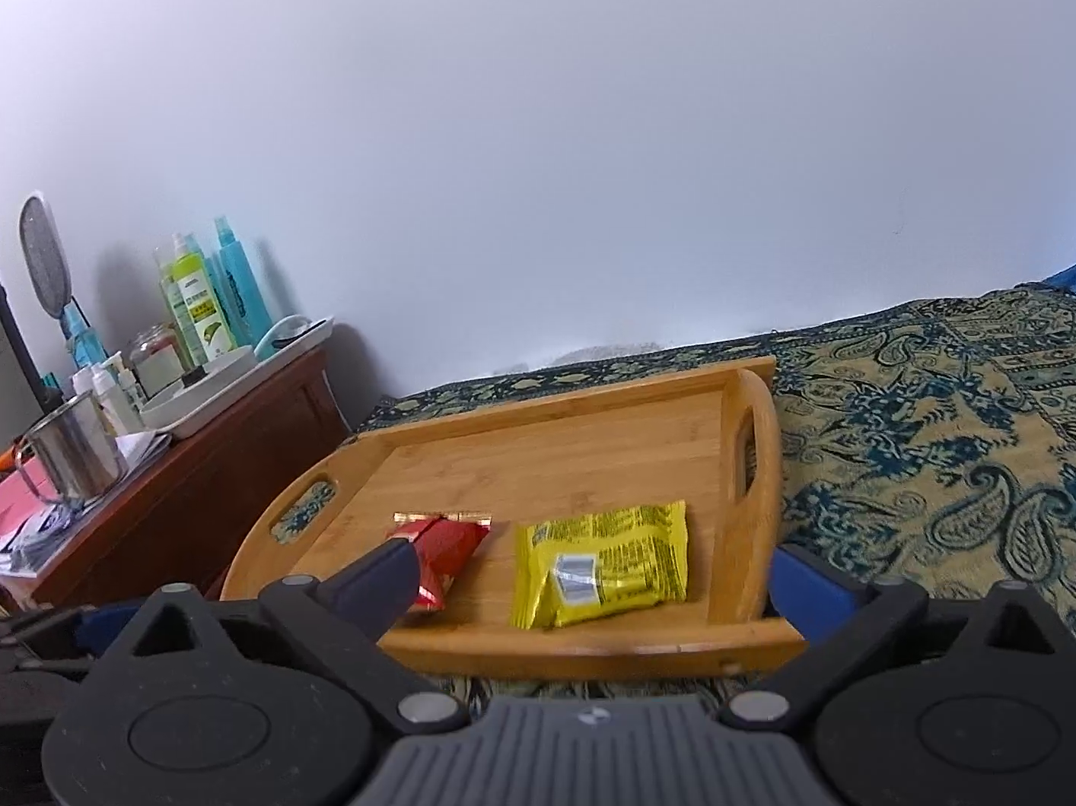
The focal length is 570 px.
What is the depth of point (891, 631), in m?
0.070
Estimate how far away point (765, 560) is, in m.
0.217
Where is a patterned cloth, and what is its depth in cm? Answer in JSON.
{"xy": [984, 470], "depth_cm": 25.5}
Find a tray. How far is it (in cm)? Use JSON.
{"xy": [573, 439], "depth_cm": 41.6}
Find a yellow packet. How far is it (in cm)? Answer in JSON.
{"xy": [603, 560], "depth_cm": 25.4}
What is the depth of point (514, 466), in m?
0.406
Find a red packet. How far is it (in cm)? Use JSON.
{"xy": [444, 544], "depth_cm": 29.0}
